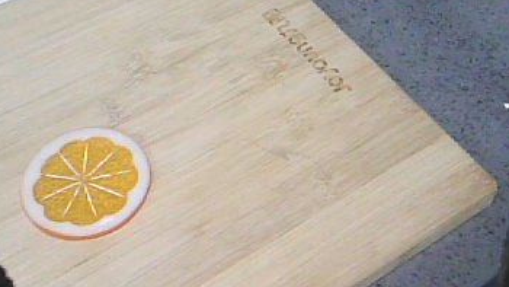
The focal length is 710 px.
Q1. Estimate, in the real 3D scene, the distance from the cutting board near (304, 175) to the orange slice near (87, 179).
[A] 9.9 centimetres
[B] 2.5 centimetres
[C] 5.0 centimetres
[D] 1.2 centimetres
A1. [A] 9.9 centimetres

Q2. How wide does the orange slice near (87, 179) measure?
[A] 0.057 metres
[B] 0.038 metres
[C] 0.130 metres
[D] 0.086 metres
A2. [A] 0.057 metres

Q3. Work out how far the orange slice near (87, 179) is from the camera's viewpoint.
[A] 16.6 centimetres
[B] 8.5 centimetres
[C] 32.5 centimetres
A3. [C] 32.5 centimetres

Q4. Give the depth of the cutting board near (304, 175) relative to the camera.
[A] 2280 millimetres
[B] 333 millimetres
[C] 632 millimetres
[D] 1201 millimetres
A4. [B] 333 millimetres

